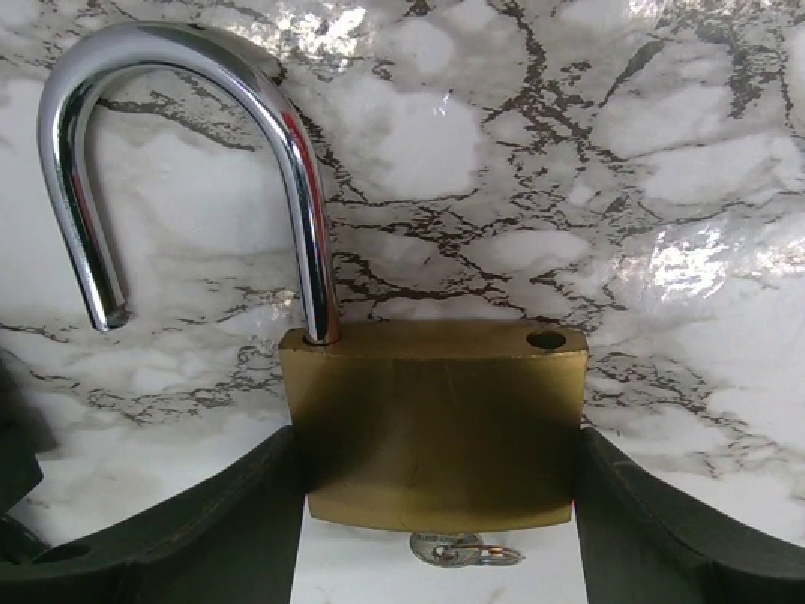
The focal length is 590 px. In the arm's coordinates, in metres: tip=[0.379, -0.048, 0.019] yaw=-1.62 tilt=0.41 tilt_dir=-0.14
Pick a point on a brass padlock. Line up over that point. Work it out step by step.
Brass padlock: at (436, 425)
Spot straight below the gripper: (443, 438)
Offset right in the picture ≈ -0.002 m
Offset up in the picture ≈ 0.014 m
Picture right, in the arm's axes = (cos(yaw), sin(yaw)) = (cos(-1.62), sin(-1.62)) = (-0.049, -0.999)
Picture up, in the arm's axes = (-sin(yaw), cos(yaw)) = (0.999, -0.049)
Move = offset right × picture right + offset up × picture up = -0.002 × (-0.049, -0.999) + 0.014 × (0.999, -0.049) = (0.014, 0.001) m
Goal = tip + move = (0.379, -0.048) + (0.014, 0.001) = (0.393, -0.047) m
Length of the move = √(0.014² + 0.001²) = 0.014 m
Lined up before the move (within 0.02 m)? 0.014 < 0.02, so yes
